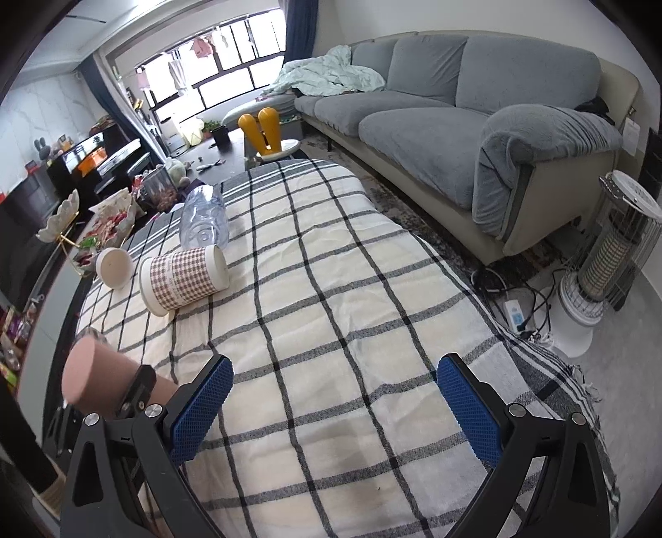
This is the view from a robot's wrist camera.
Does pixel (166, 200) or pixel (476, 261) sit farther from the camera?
pixel (476, 261)
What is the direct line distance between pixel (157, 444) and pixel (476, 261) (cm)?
96.1
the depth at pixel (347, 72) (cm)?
152.2
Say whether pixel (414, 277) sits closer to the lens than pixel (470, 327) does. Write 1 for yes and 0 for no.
0
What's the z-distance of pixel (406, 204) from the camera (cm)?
110.7
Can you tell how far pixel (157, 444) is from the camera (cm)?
4.7
